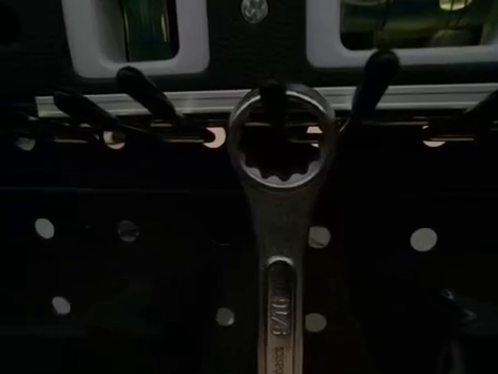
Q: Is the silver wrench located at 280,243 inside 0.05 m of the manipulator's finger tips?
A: Yes
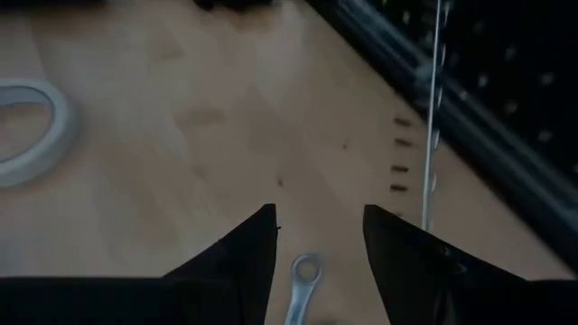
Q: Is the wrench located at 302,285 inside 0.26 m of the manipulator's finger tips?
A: Yes
